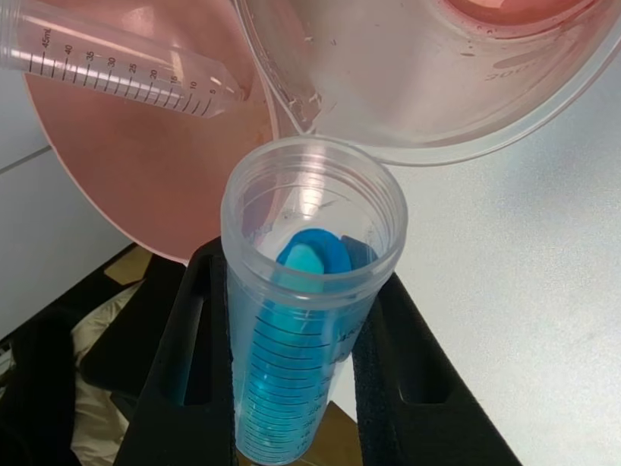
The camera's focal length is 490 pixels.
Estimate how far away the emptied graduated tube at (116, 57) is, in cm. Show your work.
Real size ≈ 2.7 cm
Endpoints: (107, 93), (124, 30)
Size in the image = √((124 − 107)² + (93 − 30)²) = 65 px
Distance = focal length × real size ÷ size in the image = 490 × 2.7 ÷ 65 = 20.4 cm
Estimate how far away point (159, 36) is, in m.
0.242
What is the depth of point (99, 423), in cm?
91.1
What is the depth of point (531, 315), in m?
0.236
